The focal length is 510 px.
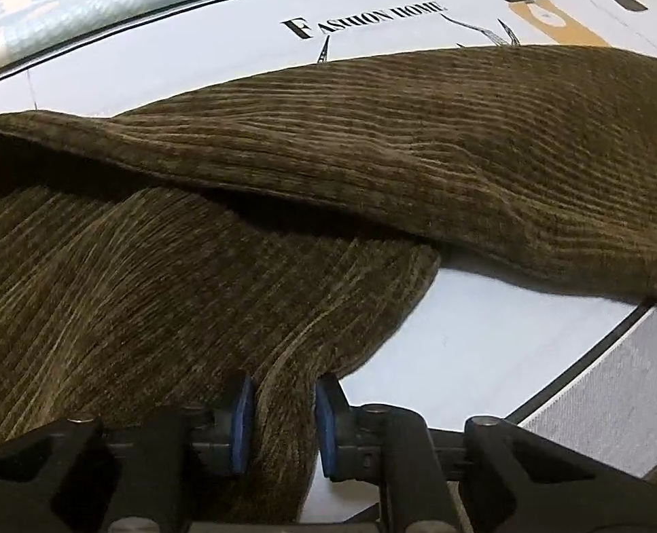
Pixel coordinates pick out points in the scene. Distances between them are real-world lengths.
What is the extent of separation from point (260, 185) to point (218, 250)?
0.023 m

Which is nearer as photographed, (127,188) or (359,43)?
(127,188)

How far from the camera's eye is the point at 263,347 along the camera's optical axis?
0.464 feet

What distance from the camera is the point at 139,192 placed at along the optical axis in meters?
0.147

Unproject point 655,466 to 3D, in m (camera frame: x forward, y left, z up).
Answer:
(0.141, -0.117, -0.070)

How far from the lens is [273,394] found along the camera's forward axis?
0.444 feet

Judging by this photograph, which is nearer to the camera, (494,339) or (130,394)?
(130,394)

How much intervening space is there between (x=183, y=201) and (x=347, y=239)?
0.052m

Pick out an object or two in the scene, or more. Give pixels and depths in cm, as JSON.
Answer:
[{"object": "olive-green corduroy pants", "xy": [178, 243], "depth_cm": 14.0}, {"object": "bed", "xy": [558, 12], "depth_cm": 33.3}]

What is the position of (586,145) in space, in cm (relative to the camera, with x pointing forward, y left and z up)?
(17.4, -10.1, 4.6)

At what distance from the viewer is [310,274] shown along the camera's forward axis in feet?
0.504

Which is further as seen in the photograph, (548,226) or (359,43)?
(359,43)

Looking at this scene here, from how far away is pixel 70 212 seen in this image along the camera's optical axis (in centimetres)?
15.3

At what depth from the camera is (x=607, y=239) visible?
0.173 m

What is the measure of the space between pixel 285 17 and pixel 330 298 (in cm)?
21.3

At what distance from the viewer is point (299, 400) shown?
13.7 centimetres

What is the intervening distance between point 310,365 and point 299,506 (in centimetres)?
4.0

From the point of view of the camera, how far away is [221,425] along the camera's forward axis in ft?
0.338
